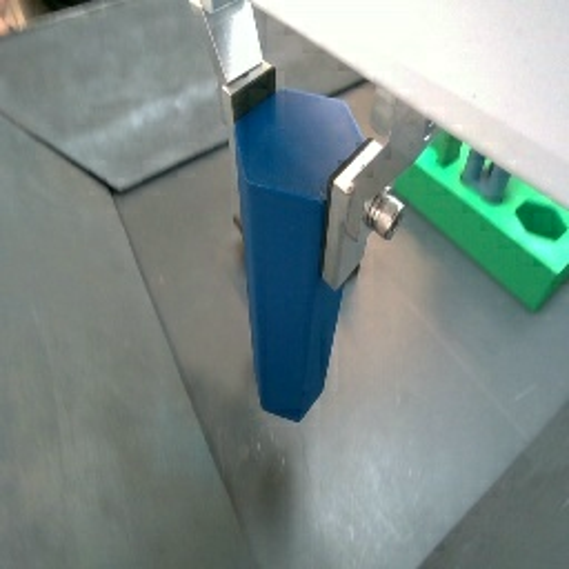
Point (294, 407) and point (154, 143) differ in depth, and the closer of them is point (294, 407).
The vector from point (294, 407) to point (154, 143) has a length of 45 cm.
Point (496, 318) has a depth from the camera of 38 cm.
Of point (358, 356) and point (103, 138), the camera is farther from point (103, 138).
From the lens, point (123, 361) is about 31 cm away.
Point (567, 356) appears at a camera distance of 35 cm.
